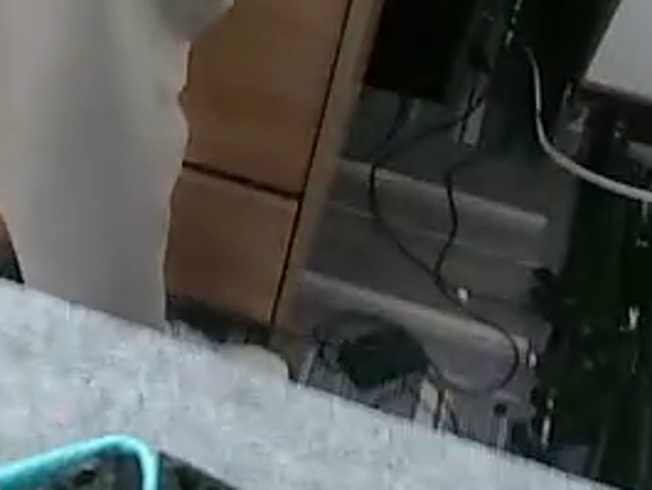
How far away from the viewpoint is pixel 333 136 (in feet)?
2.85

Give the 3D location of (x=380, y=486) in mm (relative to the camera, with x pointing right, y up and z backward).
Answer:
(17, -77, -356)

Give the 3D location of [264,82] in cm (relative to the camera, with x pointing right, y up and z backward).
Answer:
(-4.6, 12.1, -83.8)

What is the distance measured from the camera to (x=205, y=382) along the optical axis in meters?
0.37

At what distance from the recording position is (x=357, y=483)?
35.5 cm

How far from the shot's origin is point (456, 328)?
1143 mm

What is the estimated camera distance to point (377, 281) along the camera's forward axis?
117.1 cm

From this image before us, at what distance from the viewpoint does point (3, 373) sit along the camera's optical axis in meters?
0.36

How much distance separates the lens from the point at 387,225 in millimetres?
1224

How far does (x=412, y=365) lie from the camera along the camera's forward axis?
108.6 cm

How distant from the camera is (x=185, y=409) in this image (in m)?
0.36

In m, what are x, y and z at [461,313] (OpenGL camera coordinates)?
(0.137, -0.071, -1.161)
